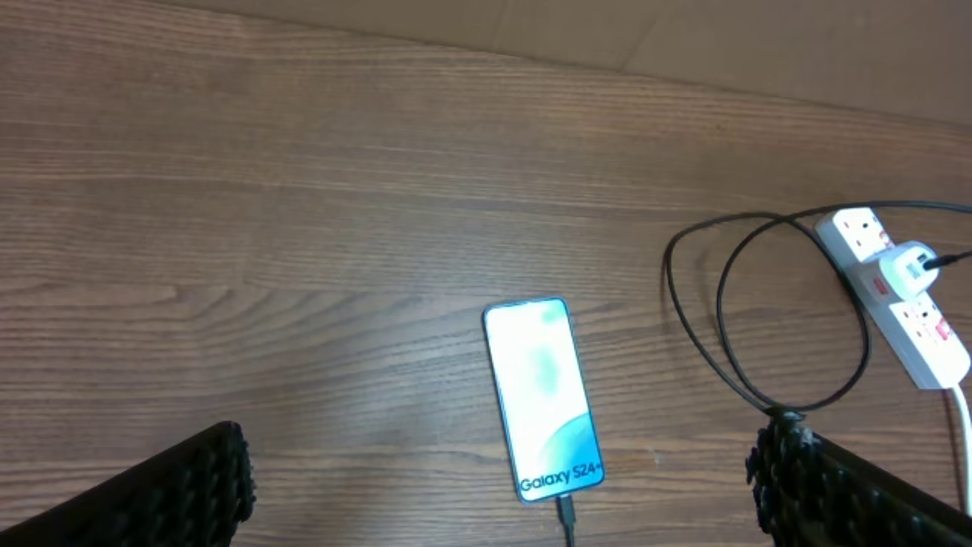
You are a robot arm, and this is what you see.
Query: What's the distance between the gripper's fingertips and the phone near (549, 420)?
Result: 32.2 centimeters away.
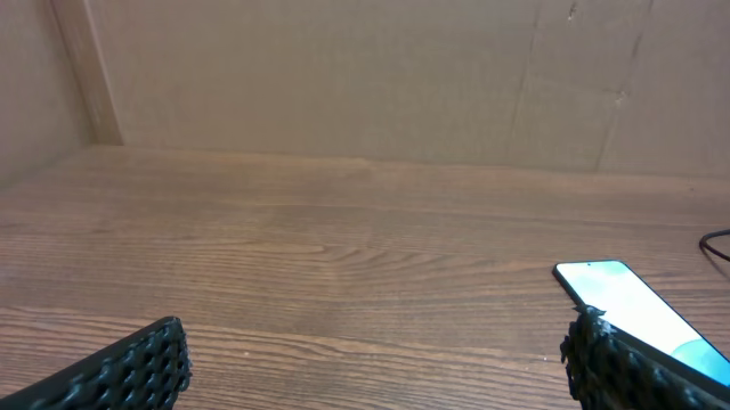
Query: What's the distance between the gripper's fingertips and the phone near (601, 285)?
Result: 33.4 centimeters away.
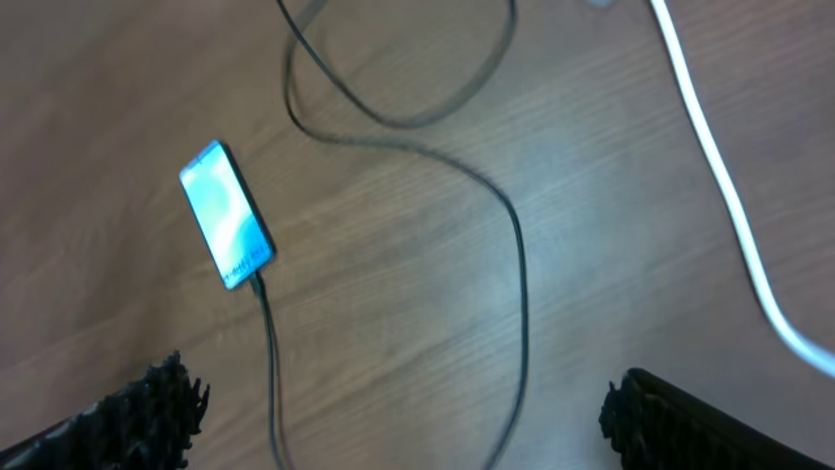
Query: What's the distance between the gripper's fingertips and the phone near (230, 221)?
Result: 42.3 centimeters away.
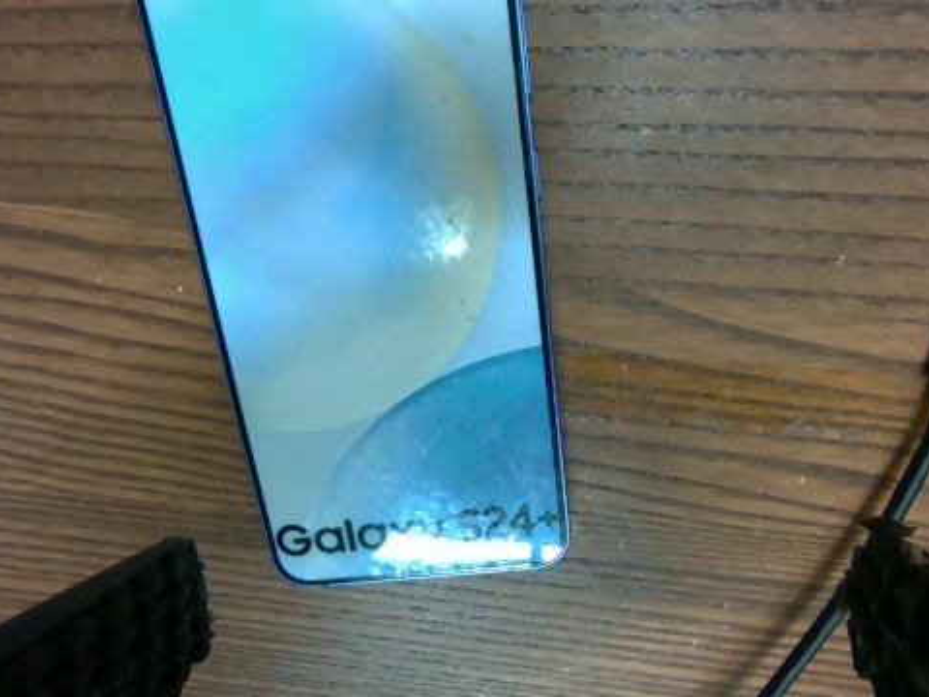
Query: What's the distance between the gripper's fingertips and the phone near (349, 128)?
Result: 9.1 centimeters away.
